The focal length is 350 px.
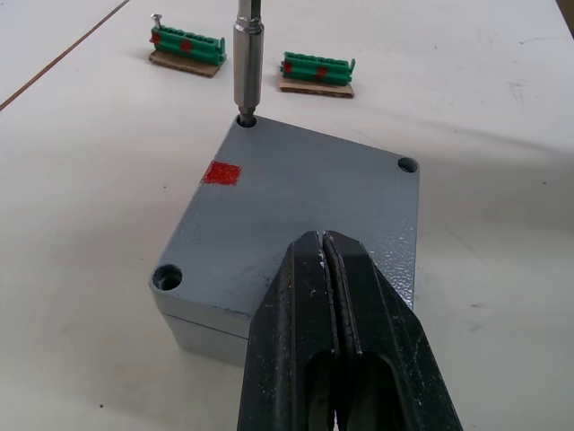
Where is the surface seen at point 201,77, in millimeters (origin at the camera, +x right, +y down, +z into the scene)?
(-56, -91, 236)

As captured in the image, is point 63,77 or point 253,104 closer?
point 253,104

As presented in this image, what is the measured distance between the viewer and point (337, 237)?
9.3 centimetres

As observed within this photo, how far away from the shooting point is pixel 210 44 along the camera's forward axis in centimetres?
22.6

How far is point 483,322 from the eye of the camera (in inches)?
6.21

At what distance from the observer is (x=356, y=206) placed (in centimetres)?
11.7

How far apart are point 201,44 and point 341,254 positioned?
19.9 centimetres

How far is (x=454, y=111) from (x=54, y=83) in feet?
0.870

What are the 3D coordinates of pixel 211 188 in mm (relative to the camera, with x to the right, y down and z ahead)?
(-24, -8, 113)

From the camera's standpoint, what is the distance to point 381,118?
0.236m

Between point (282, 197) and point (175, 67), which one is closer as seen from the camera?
point (282, 197)

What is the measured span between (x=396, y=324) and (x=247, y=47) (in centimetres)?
9.1

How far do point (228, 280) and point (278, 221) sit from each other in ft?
0.080

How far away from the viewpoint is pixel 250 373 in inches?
2.24

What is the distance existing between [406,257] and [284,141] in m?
0.059

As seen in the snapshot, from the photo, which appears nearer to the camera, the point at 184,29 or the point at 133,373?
the point at 133,373

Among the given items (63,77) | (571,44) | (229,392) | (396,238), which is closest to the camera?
(396,238)

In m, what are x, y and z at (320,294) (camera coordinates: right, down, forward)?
(0.007, 0.015, 0.067)

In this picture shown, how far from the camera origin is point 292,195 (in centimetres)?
11.5

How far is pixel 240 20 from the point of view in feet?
0.346

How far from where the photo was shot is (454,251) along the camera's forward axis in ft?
0.585

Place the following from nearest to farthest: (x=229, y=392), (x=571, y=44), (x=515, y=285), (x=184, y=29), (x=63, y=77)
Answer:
1. (x=229, y=392)
2. (x=515, y=285)
3. (x=63, y=77)
4. (x=184, y=29)
5. (x=571, y=44)
